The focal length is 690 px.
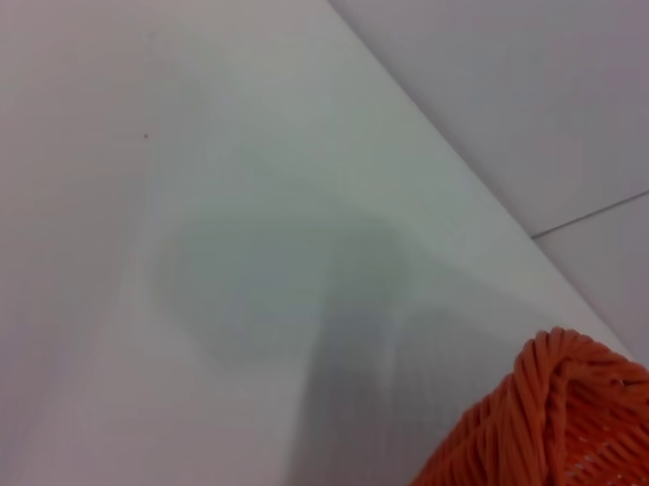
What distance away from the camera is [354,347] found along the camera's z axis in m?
0.29

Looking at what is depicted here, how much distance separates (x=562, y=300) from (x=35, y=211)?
37.4 cm

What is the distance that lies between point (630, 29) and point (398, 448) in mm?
248

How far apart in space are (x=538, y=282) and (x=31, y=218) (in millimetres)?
346

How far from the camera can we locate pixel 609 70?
0.39m

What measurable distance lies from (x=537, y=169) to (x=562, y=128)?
0.109ft

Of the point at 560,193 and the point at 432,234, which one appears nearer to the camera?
the point at 432,234

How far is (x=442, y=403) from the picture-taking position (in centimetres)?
32.8

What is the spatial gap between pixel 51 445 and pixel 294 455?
0.09 metres

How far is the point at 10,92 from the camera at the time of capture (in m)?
0.22

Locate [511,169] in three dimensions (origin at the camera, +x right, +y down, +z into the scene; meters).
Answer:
(0.119, -0.047, 0.445)

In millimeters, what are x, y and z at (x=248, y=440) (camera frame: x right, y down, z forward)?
(-25, 66, 234)

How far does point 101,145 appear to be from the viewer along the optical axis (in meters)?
0.23

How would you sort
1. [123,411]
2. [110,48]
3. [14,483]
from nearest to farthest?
[14,483]
[123,411]
[110,48]

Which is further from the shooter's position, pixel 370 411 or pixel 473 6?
pixel 473 6

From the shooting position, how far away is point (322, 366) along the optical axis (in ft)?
0.90

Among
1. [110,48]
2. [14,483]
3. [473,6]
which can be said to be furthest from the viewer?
[473,6]

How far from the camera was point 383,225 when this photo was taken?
349 millimetres

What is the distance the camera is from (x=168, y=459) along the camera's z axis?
0.686ft

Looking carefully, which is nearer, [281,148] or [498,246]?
[281,148]

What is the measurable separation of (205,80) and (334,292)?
4.11 inches

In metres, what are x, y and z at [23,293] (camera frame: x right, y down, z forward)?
(-0.084, 0.014, 0.195)

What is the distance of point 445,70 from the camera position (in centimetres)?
41.0
